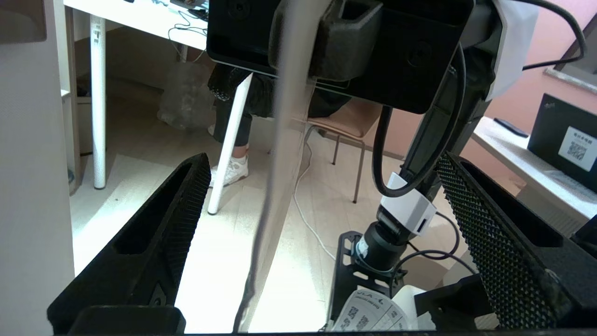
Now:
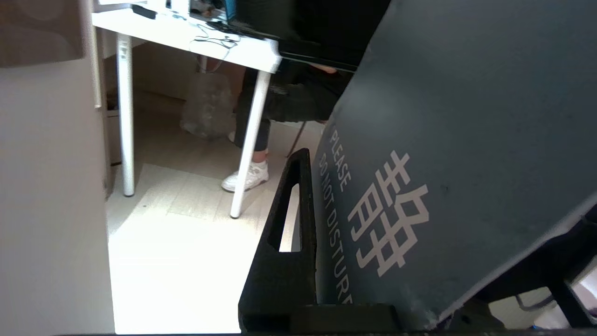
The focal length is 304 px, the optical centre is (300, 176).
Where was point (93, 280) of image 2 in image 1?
[50, 285]
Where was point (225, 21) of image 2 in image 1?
[207, 10]
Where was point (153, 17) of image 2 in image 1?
[132, 0]
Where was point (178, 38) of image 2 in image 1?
[156, 25]
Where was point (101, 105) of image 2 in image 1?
[71, 91]
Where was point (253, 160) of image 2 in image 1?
[233, 155]
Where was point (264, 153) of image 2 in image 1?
[245, 148]
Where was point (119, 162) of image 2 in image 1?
[90, 152]
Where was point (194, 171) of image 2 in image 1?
[171, 164]
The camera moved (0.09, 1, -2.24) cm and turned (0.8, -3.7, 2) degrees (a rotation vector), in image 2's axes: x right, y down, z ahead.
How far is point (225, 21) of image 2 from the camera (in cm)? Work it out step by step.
Match in image 1: (207, 10)
Lens distortion: small
With the camera's turn undone = (207, 10) rotated by (-0.8, 3.7, -2) degrees = (223, 21)
Shift in x = 223 - 225 = -2 px, too small to triangulate
Depth by eye ≈ 127.1 cm
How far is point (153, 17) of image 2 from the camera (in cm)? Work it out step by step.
Match in image 1: (132, 0)
Lens distortion: small
With the camera's turn undone = (132, 0) rotated by (-0.8, 3.7, -2) degrees = (152, 17)
Shift in x = 152 - 153 = -1 px, too small to triangulate
Depth by eye ≈ 104.2 cm
